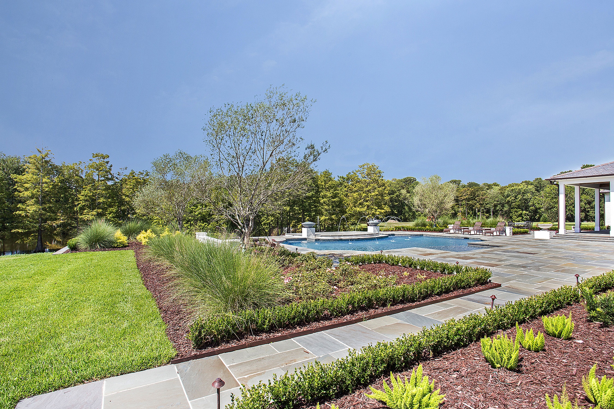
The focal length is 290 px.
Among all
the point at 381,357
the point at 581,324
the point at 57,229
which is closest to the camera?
the point at 381,357

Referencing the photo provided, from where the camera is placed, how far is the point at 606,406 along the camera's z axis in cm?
178

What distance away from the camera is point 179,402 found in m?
2.11

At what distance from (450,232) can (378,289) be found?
57.7 ft

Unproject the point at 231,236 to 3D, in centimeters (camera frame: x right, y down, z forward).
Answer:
(-159, 67, 612)

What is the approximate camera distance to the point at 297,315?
3584 millimetres

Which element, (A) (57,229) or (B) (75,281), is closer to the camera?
(B) (75,281)

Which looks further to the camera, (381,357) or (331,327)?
(331,327)

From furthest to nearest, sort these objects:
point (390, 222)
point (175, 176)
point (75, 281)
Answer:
point (390, 222) > point (175, 176) > point (75, 281)

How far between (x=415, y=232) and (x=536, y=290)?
15731 mm

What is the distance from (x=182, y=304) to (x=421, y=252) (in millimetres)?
8150

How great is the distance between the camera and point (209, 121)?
834 centimetres

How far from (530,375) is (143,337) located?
368 centimetres

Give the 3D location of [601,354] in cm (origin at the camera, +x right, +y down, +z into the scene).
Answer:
(270, 137, 268)

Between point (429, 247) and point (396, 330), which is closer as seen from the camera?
point (396, 330)

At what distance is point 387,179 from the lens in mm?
26766

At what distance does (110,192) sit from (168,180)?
6.08m

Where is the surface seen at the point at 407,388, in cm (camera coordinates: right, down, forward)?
(64, 118, 187)

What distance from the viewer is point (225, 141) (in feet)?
27.5

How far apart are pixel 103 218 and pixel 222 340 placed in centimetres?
1632

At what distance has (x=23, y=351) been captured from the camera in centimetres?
289

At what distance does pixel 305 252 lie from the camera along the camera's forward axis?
10273mm

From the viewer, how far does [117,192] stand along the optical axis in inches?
787
